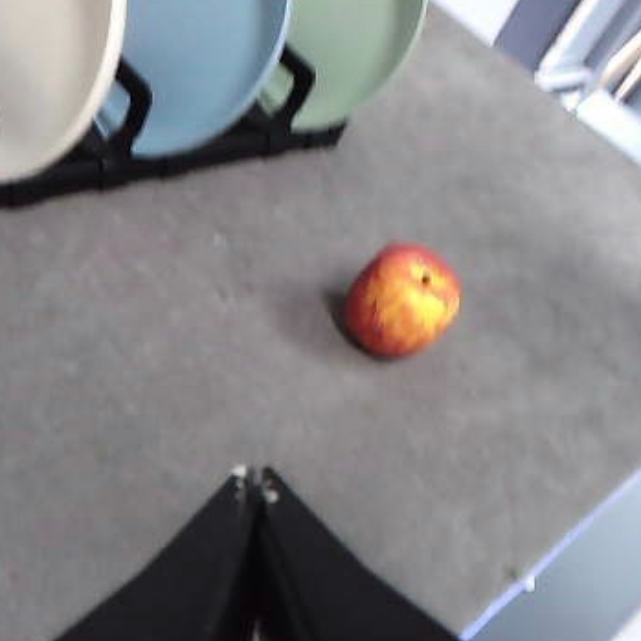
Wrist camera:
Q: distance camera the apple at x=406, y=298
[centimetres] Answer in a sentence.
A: The z-distance from the camera to the apple at x=406, y=298 is 52.8 cm.
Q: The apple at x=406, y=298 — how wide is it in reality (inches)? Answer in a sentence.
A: A gripper closing on the apple at x=406, y=298 needs an opening of about 3.0 in.
